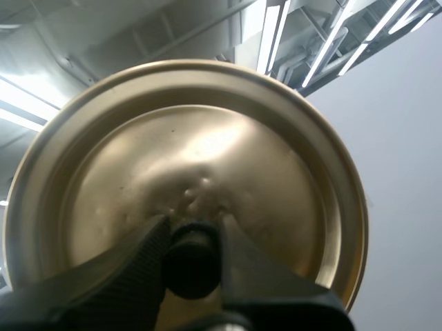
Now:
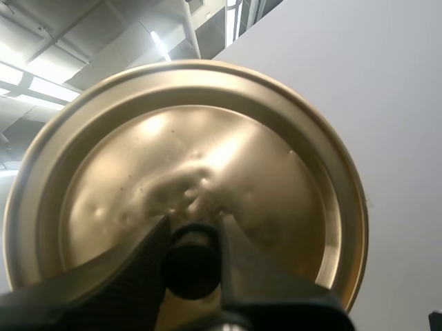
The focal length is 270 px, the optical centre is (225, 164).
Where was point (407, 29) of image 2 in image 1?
[426, 125]
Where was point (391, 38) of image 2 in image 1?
[411, 131]
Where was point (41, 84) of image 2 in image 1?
hidden
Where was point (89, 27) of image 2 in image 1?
hidden
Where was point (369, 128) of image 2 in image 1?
[389, 212]
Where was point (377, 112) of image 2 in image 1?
[397, 197]
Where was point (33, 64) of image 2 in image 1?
hidden
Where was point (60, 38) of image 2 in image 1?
hidden
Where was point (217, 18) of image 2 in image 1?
hidden
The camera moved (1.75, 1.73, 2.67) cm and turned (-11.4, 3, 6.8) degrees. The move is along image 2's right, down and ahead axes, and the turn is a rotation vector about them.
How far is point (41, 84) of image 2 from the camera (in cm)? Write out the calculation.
Same point in image 1: hidden, so can't triangulate
Estimated depth ≈ 189.3 cm
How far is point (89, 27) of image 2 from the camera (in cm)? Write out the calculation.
Same point in image 1: hidden, so can't triangulate
Estimated depth ≈ 202.7 cm
